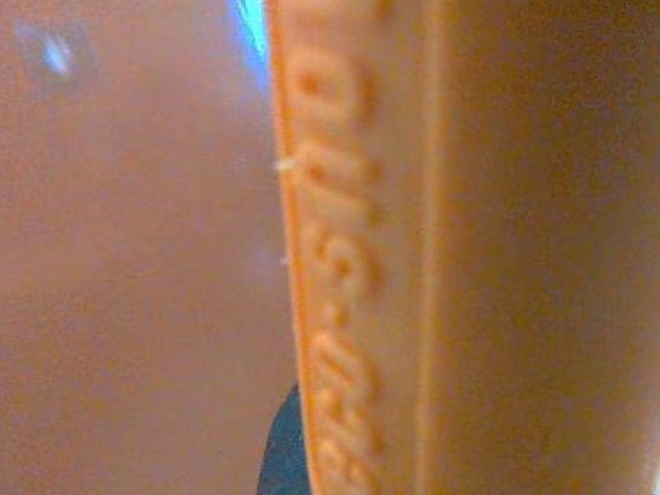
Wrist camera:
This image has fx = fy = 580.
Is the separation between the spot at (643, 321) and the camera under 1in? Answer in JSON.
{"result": false}
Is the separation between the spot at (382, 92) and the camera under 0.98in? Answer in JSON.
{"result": false}
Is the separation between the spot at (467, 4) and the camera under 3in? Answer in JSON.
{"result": true}
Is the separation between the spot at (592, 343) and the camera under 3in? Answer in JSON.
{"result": true}
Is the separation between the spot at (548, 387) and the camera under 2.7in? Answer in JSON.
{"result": true}
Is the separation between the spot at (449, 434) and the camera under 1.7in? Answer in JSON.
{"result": false}
